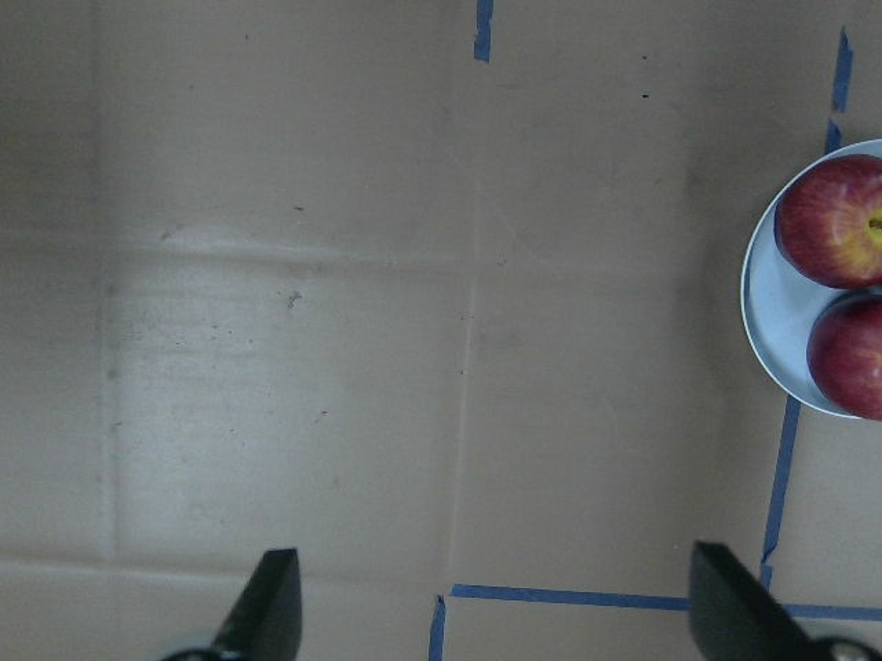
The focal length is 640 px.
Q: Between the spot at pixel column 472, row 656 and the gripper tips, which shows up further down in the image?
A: The spot at pixel column 472, row 656.
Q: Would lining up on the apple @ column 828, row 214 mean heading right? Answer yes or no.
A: Yes.
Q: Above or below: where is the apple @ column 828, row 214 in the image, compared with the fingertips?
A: Above.
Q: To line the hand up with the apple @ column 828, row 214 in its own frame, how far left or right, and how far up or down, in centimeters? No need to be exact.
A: Right by 20 cm, up by 10 cm.
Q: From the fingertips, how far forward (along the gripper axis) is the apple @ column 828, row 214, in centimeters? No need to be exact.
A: 21 cm.
